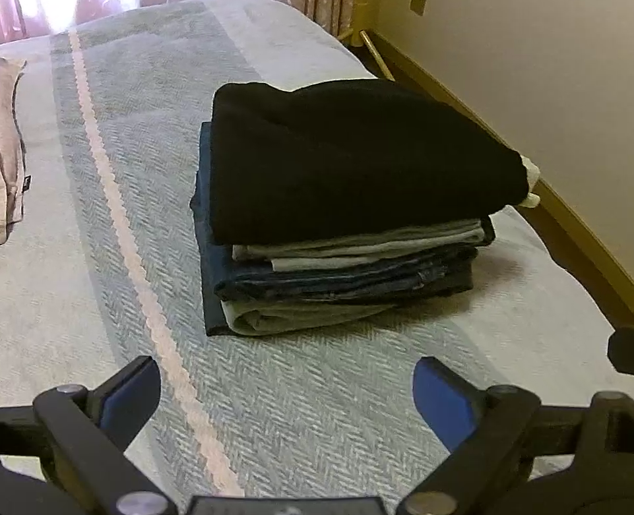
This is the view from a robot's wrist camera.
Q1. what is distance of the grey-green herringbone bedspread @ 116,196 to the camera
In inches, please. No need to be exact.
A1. About 26 inches.

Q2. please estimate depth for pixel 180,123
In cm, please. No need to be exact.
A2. About 76 centimeters.

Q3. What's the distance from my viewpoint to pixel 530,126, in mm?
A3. About 1541 millimeters.

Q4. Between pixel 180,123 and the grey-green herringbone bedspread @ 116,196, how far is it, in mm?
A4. About 178 millimeters.

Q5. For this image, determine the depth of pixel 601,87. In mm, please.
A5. About 1205 millimeters.

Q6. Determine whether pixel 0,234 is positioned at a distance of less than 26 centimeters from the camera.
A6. No.

